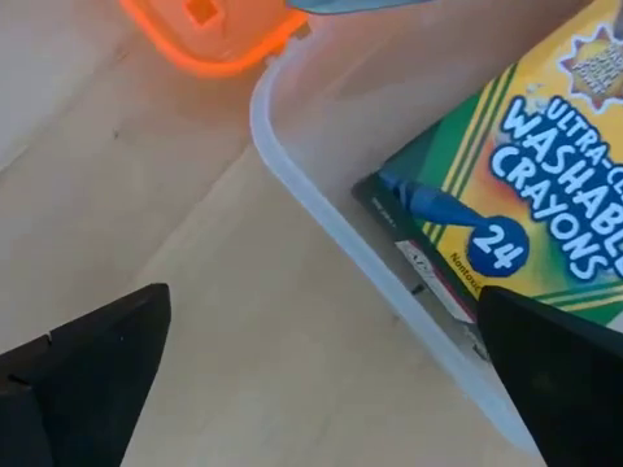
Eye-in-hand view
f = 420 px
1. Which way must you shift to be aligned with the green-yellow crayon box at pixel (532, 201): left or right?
Hmm, right.
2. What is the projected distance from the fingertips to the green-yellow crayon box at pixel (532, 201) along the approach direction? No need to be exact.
Roughly 1 centimetre.
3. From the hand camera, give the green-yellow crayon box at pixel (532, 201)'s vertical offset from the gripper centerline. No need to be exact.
3 centimetres up in the tool frame.
